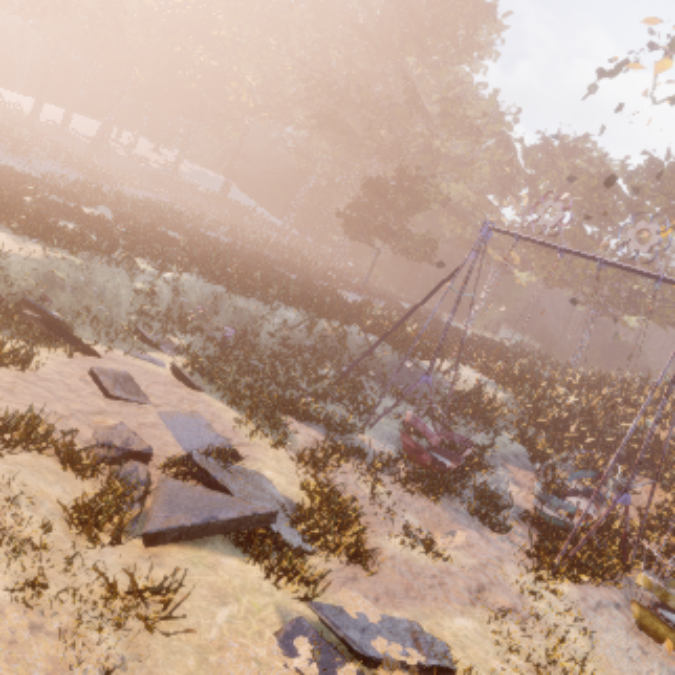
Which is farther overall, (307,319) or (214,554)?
(307,319)

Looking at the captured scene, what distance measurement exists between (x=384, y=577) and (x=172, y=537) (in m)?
3.40

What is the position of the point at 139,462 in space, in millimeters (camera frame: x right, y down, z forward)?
(-3004, 1825, 10439)

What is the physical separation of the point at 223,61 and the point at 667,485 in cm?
5800

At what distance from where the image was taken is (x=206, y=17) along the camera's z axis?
61324mm

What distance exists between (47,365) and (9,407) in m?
3.21

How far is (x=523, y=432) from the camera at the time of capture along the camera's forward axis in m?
24.1

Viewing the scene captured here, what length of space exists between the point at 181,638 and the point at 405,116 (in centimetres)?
4885

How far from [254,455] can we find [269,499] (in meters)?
1.92

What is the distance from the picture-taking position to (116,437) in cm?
1109

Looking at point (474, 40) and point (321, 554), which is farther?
point (474, 40)

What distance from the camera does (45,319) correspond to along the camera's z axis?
47.0ft

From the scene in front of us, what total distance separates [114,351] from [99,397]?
319 centimetres

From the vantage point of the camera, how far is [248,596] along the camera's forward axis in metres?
8.55

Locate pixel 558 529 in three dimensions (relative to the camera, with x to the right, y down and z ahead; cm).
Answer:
(492, 417, 1557)

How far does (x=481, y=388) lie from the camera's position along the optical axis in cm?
2597

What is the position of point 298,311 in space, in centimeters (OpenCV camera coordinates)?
(-151, -113, 2591)

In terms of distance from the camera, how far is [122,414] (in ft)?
40.5

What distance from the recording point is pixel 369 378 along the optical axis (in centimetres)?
2442

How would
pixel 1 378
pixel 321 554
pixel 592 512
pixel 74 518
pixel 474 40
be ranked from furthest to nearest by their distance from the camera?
pixel 474 40
pixel 592 512
pixel 1 378
pixel 321 554
pixel 74 518

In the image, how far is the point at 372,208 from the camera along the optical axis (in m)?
42.2

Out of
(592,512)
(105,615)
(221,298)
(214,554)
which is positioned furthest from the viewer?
(221,298)

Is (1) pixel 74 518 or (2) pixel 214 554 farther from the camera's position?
(2) pixel 214 554
